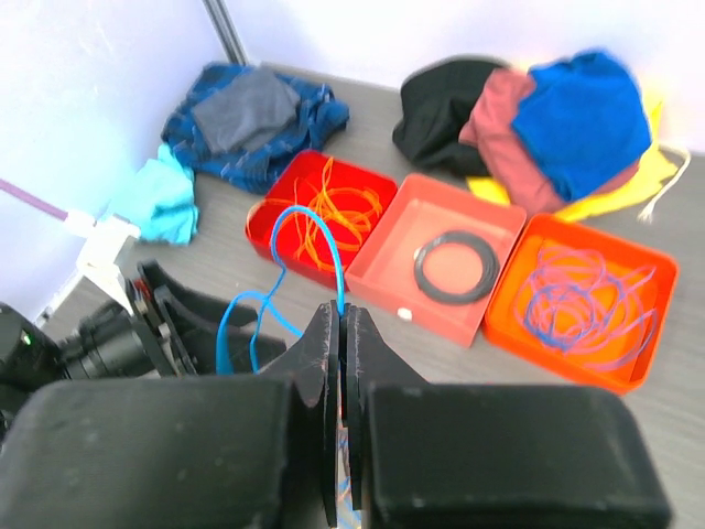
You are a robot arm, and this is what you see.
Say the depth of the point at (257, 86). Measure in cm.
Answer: 80.0
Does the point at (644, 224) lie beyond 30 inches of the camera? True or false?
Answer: False.
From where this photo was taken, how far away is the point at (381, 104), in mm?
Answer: 818
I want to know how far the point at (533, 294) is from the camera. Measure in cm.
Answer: 58.3
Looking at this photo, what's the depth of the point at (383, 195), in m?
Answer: 0.694
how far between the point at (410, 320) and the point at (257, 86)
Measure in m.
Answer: 0.531
